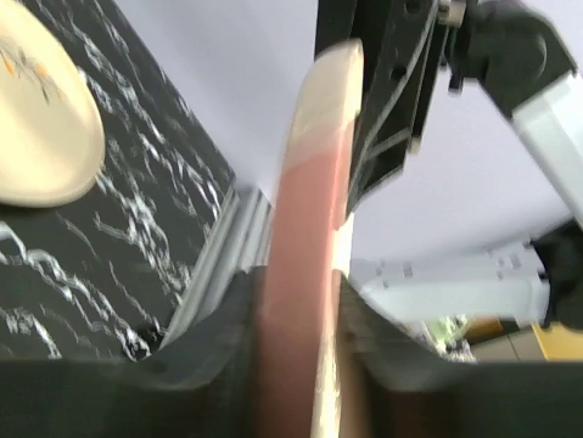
- Find the real distance, not the image one, between the point at x=31, y=380 and the point at x=20, y=315.
a: 164.7 cm
b: 75.7 cm
c: 34.8 cm
d: 358.2 cm
- c
- Of the two, the point at x=31, y=380 and the point at x=377, y=195, which one is farther back?
a: the point at x=377, y=195
b: the point at x=31, y=380
- a
- When you look at this picture and think about how far things are from the camera, which would you say is nearer, the point at x=200, y=205 or the point at x=20, y=315?
a: the point at x=20, y=315
b: the point at x=200, y=205
- a
